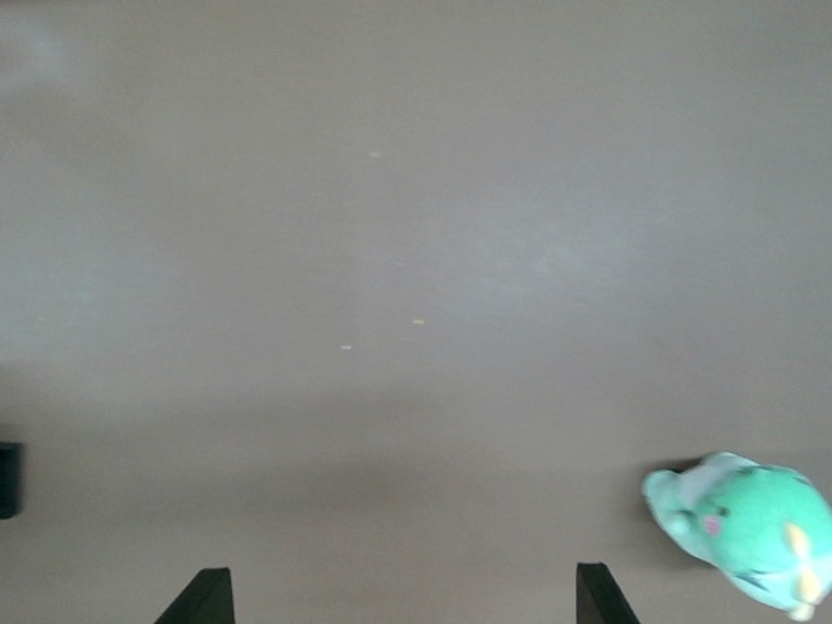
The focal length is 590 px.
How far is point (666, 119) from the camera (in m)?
0.586
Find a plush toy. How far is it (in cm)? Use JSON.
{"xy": [749, 537], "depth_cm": 44.7}
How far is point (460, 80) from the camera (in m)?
0.588
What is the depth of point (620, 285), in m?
0.604
